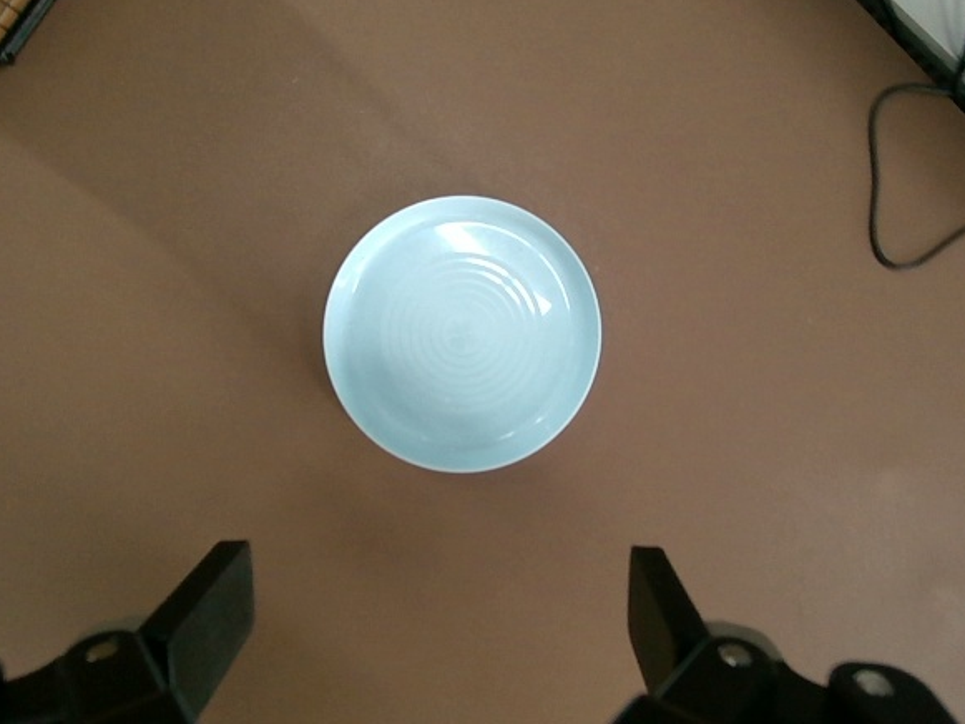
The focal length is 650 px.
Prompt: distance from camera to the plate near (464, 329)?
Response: 44.2 centimeters

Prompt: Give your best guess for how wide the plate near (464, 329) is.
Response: 18.5 centimeters

